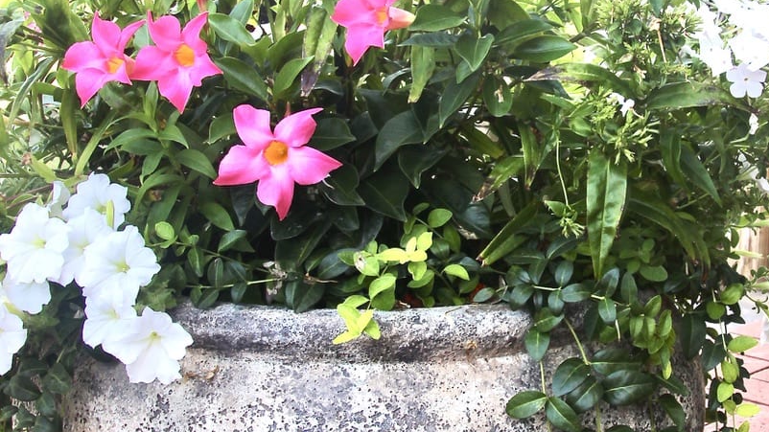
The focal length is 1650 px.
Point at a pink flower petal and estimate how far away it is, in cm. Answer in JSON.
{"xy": [310, 165], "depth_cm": 130.7}
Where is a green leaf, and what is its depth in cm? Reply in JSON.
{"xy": [604, 205], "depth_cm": 131.3}
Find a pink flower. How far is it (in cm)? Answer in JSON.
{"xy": [274, 156], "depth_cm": 131.6}
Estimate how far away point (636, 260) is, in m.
1.419
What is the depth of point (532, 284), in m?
1.388
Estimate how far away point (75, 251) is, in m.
1.336
